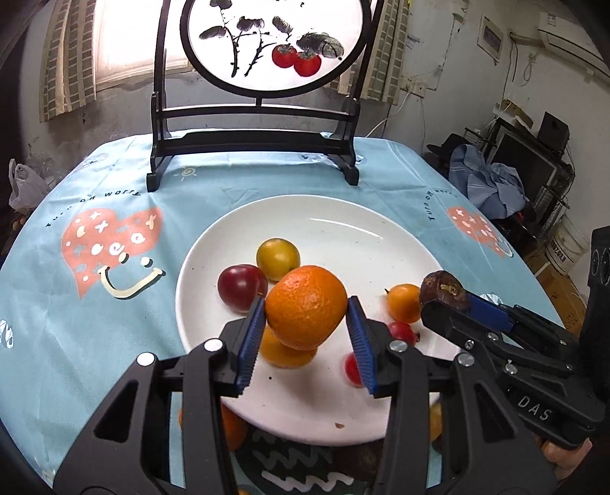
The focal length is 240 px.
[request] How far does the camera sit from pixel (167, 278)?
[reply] 0.196 m
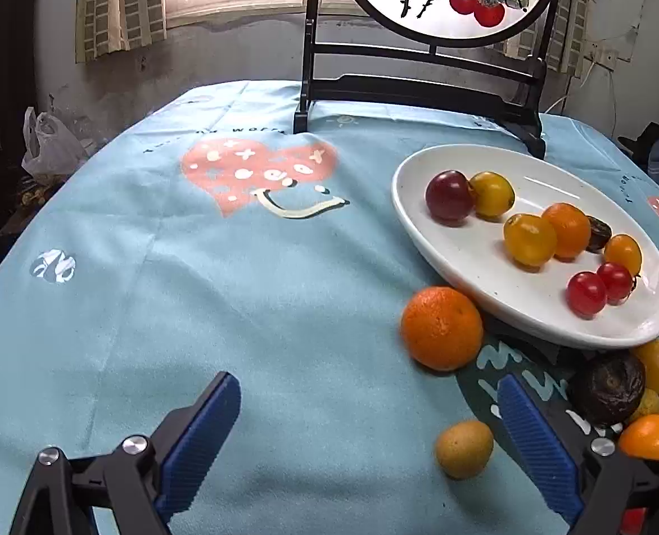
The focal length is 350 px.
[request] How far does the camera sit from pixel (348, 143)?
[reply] 0.364 m
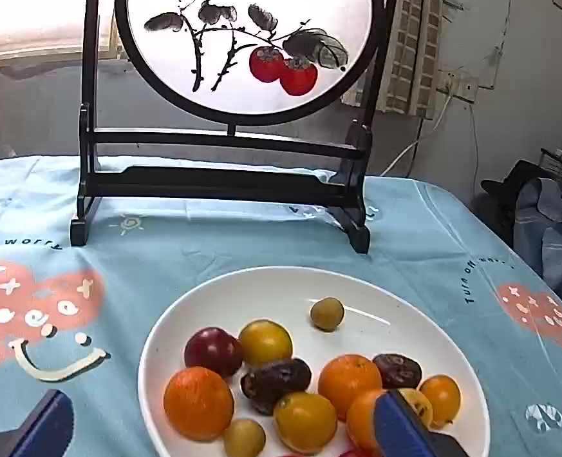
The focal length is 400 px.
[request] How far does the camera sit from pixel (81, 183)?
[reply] 0.408 m
